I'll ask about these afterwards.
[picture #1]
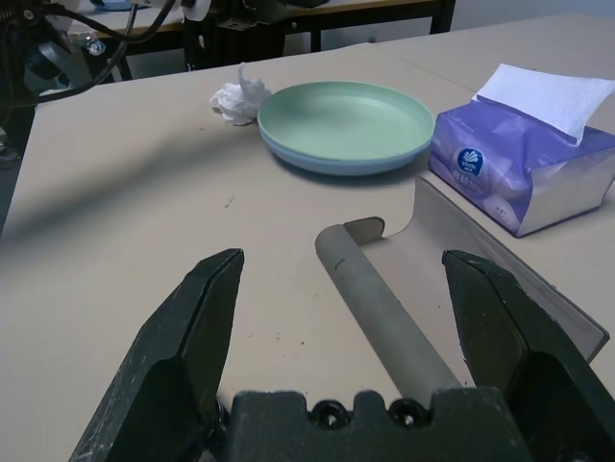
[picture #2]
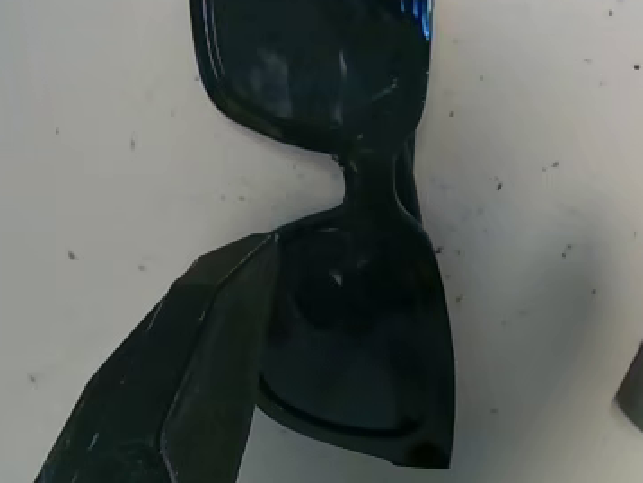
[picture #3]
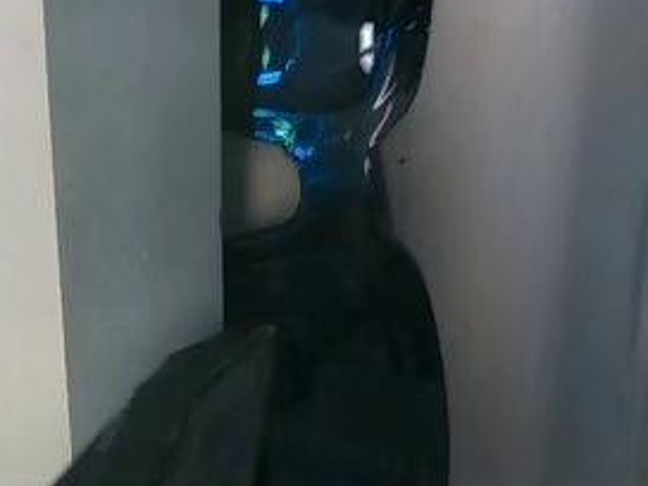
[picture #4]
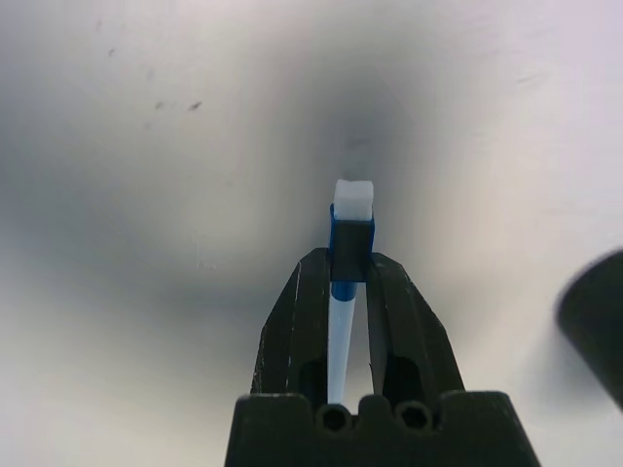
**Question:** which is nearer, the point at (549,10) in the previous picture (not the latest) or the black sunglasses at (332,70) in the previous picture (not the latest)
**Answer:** The black sunglasses at (332,70) in the previous picture (not the latest)

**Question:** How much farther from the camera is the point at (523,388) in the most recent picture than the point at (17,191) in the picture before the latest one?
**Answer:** 0.064 m

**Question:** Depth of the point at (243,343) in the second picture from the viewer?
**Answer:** 0.108 m

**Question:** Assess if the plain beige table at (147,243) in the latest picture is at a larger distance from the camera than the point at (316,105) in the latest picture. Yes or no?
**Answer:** Yes

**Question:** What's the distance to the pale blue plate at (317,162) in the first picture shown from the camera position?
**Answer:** 0.340 m

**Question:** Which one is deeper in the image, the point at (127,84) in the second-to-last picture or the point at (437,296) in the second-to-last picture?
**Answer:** The point at (437,296) in the second-to-last picture

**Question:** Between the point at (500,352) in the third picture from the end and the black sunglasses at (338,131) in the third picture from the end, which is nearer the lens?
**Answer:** The black sunglasses at (338,131) in the third picture from the end

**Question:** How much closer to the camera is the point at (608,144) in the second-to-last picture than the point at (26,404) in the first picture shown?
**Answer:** 0.058 m

